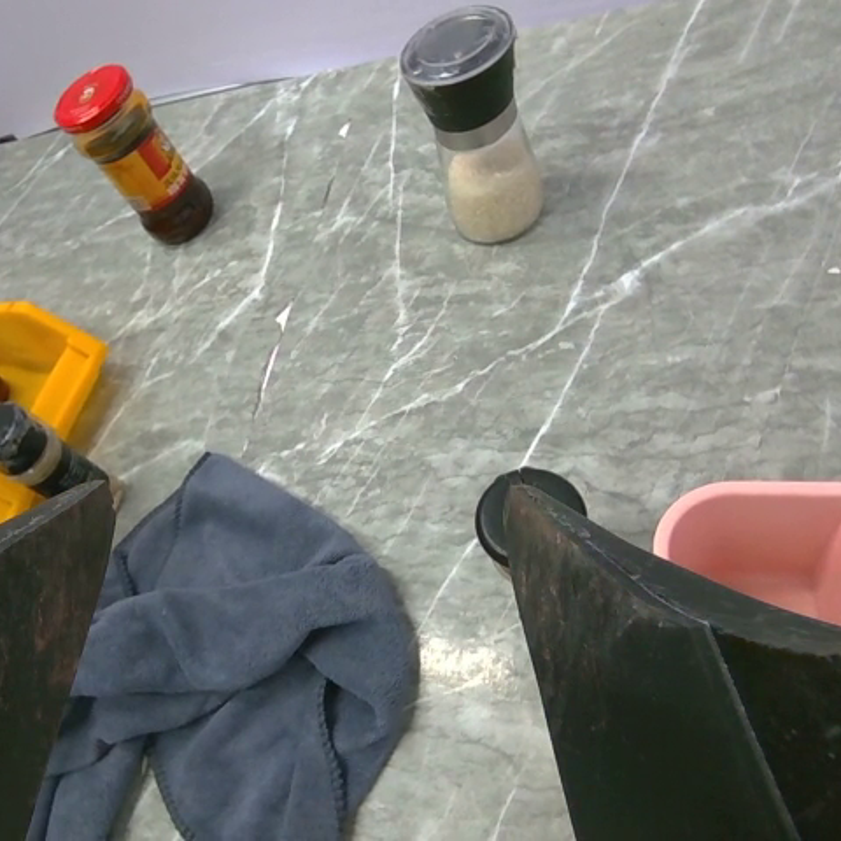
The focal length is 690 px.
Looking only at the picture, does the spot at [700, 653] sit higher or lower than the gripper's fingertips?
lower
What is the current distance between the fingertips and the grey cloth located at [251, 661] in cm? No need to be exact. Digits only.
23
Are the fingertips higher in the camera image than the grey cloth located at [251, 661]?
yes
